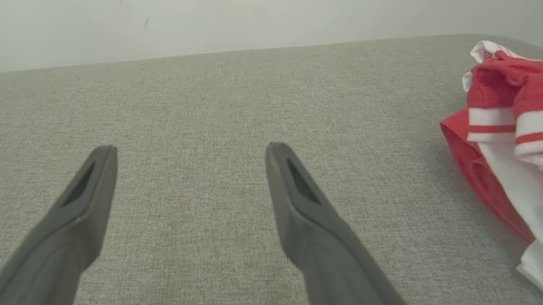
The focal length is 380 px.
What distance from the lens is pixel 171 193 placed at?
229mm

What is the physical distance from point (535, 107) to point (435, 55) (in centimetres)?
25.0

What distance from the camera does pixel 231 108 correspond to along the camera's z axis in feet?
1.026

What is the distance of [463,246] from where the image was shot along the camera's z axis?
211 mm

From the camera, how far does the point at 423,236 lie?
215 millimetres

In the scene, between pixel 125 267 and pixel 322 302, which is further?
pixel 125 267

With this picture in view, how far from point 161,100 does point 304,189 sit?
253mm

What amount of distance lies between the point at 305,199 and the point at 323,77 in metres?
0.283

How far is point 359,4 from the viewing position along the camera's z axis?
23.53 inches

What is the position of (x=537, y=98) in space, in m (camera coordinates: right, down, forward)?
(0.115, -0.024, 0.183)

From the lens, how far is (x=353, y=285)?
76 millimetres

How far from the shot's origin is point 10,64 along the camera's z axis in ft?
1.873

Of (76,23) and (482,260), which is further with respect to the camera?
(76,23)

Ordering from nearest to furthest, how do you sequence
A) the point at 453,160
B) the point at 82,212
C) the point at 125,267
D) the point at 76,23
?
the point at 82,212
the point at 125,267
the point at 453,160
the point at 76,23

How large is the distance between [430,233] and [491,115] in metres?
0.067

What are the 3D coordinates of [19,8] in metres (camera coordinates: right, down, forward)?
(-0.398, -0.231, 0.529)

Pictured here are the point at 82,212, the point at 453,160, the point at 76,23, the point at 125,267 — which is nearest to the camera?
the point at 82,212

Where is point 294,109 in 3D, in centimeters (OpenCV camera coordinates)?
(1.8, -3.5, 31.1)

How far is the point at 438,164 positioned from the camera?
0.856 ft

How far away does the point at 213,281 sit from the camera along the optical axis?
0.184 meters

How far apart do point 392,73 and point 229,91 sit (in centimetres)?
15.2

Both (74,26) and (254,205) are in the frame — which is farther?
(74,26)

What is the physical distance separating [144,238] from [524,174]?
0.628ft
